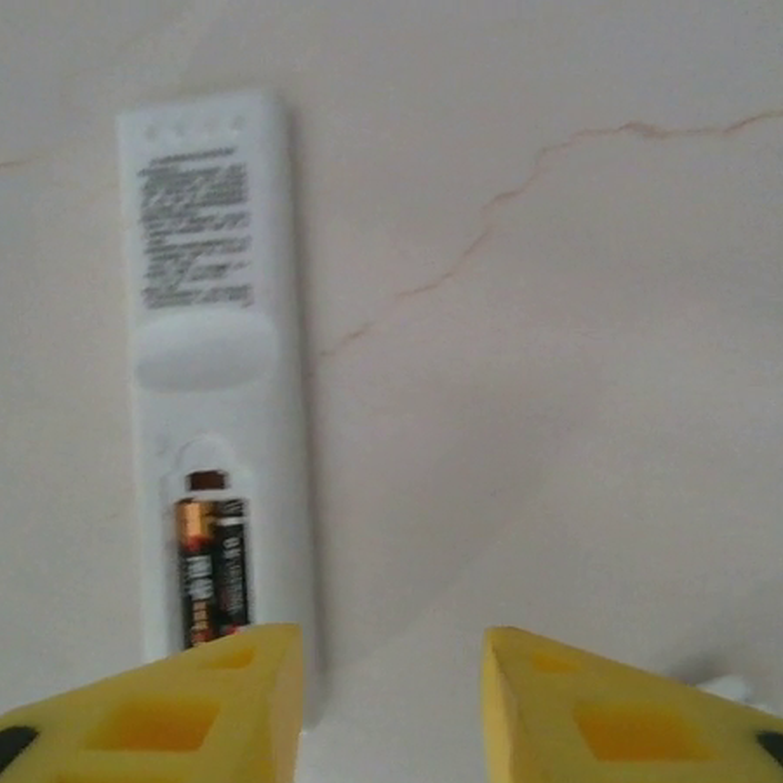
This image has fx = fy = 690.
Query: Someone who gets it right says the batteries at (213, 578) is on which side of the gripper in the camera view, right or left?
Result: left
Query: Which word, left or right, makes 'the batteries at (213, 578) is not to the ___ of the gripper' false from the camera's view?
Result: left
